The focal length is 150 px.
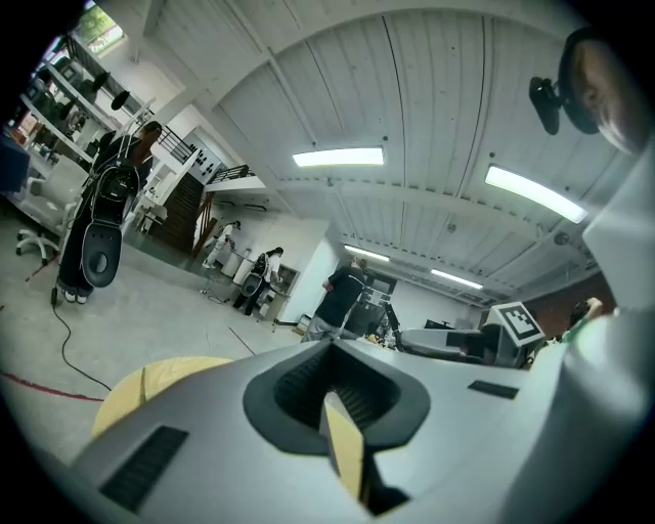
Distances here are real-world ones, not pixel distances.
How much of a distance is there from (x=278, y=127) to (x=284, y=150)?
0.466 meters

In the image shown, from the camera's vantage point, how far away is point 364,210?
2.939 metres

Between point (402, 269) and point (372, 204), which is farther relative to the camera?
point (402, 269)

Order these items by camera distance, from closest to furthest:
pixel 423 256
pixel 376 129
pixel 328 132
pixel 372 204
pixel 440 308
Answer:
1. pixel 376 129
2. pixel 328 132
3. pixel 372 204
4. pixel 423 256
5. pixel 440 308

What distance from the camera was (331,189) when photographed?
8.191 ft

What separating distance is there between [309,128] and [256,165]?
1547mm

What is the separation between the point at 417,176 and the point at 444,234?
4.381 feet

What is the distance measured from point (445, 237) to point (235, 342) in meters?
3.790

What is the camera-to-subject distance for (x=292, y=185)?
2927 millimetres

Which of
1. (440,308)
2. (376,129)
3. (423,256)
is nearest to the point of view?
(376,129)

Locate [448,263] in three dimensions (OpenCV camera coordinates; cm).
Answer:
(288.9, 0.7, 308.8)

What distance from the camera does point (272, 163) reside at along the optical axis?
268.8 centimetres

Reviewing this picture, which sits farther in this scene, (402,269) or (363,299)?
(363,299)

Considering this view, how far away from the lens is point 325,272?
14.342 ft

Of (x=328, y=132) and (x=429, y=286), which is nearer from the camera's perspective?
(x=328, y=132)

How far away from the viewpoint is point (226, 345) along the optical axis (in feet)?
4.996

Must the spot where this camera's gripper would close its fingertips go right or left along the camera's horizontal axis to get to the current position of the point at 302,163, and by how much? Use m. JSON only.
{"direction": "left", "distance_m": 0.336}

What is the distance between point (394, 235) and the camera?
325.7cm

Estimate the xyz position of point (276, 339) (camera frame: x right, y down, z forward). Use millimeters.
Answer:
(-885, 1350, 2490)

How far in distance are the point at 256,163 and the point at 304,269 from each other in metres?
2.540

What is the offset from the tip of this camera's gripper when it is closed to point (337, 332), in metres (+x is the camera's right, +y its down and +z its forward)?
(0.107, 0.718, 1.519)

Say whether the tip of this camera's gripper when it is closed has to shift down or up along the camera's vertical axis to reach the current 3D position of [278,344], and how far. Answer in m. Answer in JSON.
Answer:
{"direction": "down", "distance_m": 1.308}

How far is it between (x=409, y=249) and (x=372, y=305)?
222.9 cm

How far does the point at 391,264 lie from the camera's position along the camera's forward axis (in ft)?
14.199

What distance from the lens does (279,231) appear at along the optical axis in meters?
4.356

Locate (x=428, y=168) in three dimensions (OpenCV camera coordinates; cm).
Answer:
(123.9, -116.2, 150.1)

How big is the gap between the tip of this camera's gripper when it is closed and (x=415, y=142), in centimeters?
206.7
